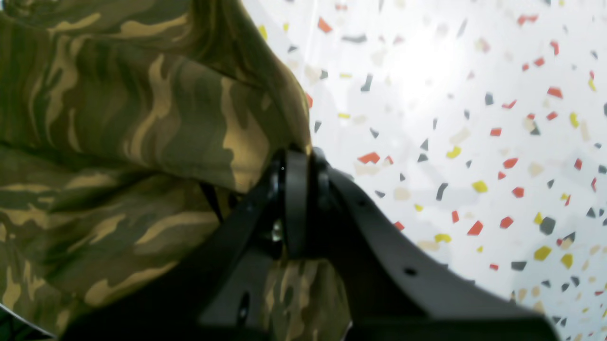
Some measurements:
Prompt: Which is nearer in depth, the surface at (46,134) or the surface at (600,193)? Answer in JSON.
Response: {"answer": "surface at (46,134)"}

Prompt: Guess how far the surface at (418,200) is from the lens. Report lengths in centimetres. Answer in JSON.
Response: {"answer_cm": 20.9}

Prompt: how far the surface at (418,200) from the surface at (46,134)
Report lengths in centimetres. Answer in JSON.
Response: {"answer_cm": 27.1}

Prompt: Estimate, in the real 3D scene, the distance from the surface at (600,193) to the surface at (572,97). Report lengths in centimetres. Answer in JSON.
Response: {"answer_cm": 8.5}

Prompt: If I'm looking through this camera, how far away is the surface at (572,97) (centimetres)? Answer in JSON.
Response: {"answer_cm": 21.8}

